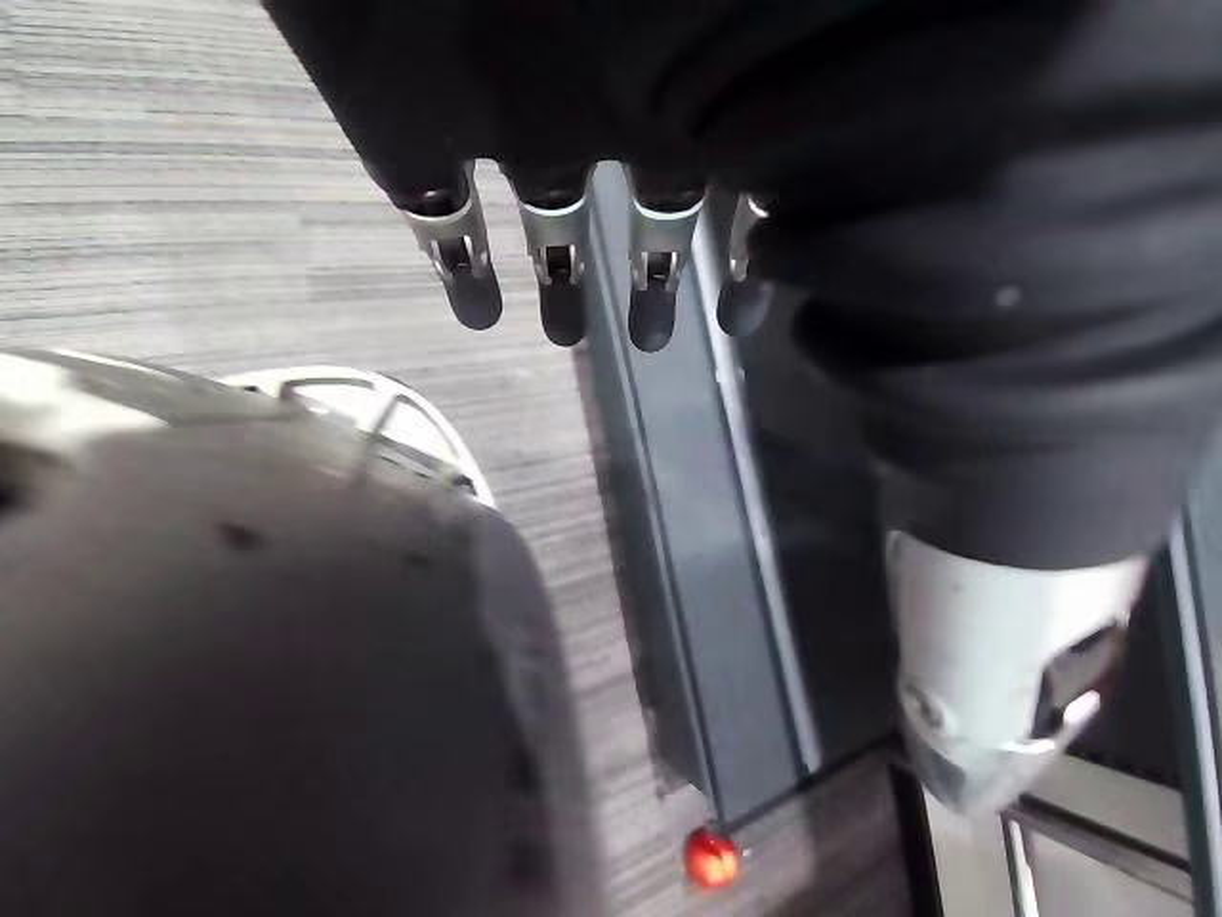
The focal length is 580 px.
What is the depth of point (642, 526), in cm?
60.6
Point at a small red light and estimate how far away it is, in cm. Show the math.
Location: (711, 854)
Opposite edges: (686, 859), (739, 859)
Size in the image = 739 - 686 = 53 px
Physical size ≈ 6.3 cm
Distance from the camera = focal length * physical size / size in the image = 580 * 6.3 / 53 = 68.9 cm
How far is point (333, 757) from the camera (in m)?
0.099
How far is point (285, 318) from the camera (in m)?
0.555
